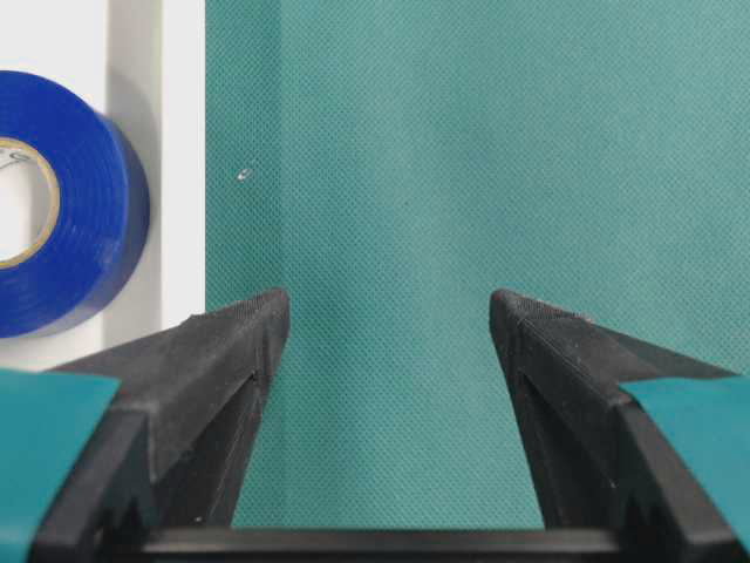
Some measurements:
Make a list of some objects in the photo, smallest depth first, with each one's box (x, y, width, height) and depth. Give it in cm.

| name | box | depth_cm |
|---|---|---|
| blue electrical tape roll | [0, 72, 149, 266] | 20.4 |
| white tray | [0, 0, 205, 369] | 22.9 |

